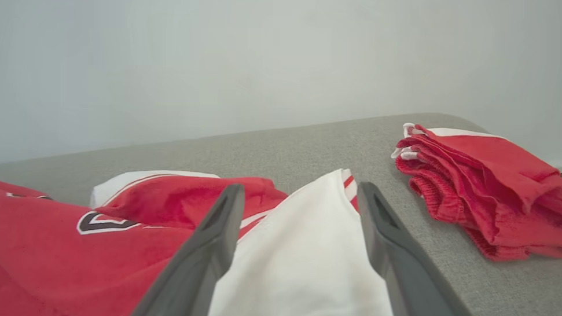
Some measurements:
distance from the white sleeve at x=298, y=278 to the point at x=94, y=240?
around 142mm

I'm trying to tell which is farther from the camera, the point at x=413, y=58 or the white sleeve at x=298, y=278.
the point at x=413, y=58

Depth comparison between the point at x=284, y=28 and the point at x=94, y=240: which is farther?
the point at x=284, y=28

